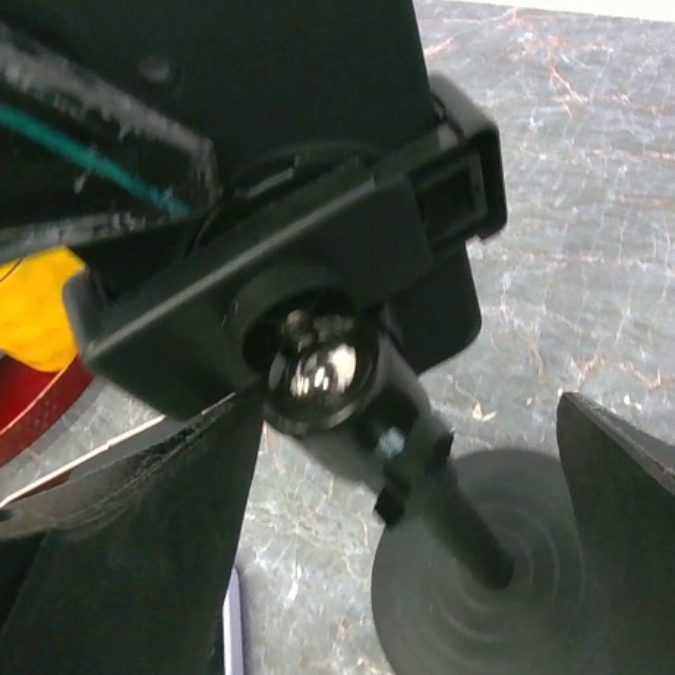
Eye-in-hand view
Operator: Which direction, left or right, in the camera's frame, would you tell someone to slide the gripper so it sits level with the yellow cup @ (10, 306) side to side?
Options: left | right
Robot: left
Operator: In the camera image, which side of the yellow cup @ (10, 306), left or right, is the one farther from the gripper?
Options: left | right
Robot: left
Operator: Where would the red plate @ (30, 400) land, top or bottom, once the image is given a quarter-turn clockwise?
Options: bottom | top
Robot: top
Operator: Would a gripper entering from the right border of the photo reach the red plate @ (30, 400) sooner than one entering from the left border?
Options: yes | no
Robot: no
